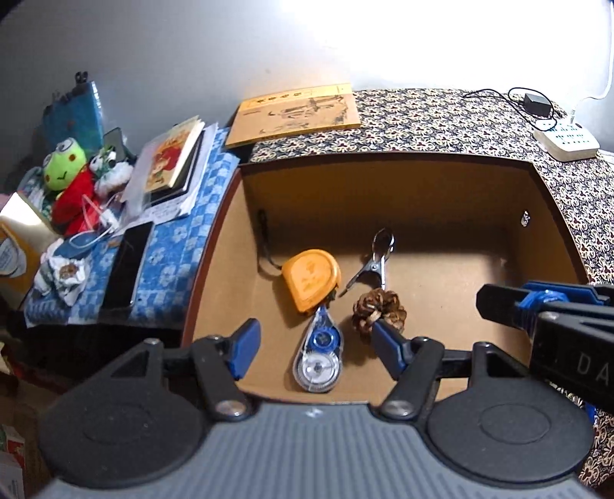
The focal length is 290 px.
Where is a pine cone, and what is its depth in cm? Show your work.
Pixel: (378, 304)
Opposite edges: (352, 322), (402, 306)
Size in the image = sqrt((402 - 352)**2 + (322 - 306)**2) = 52 px
True size ~ 4.8 cm
Distance from the camera = focal length * true size / size in the image = 290 * 4.8 / 52 = 26.8 cm
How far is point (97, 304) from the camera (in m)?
0.363
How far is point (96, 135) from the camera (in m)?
0.491
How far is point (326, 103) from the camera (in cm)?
51.1
